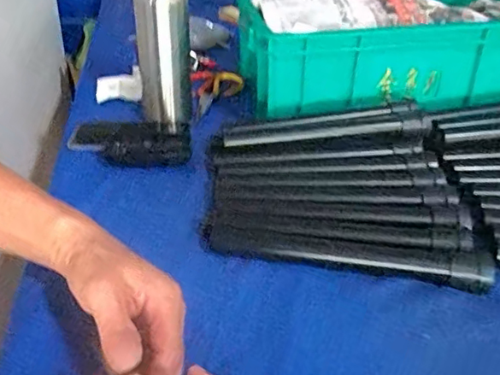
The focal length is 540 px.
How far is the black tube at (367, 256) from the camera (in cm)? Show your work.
Edges: (208, 245), (495, 274)
Physical size ≈ 27.1 cm
Size in pixels = sqrt((495 - 208)^2 + (274 - 245)^2) = 288 px
Distance from the camera = focal length * physical size / size in pixels = 540 * 27.1 / 288 = 50.8 cm
